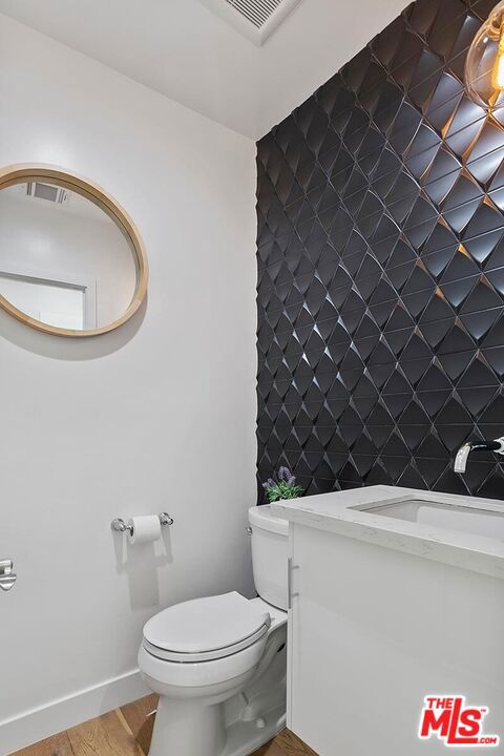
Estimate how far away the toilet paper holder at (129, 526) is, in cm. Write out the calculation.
Endpoints: (111, 528), (173, 520)
Actual size ≈ 24.8 cm
Apparent size = √((173 - 111)² + (528 - 520)²) = 63 px
Focal length ≈ 410 px
Distance from the camera = focal length × actual size / apparent size = 410 × 24.8 / 63 = 161.4 cm
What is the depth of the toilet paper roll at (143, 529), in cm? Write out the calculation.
Endpoints: (130, 535), (161, 535)
Actual size ≈ 12.1 cm
Apparent size = 161 - 130 = 31 px
Distance from the camera = focal length × actual size / apparent size = 410 × 12.1 / 31 = 160.0 cm
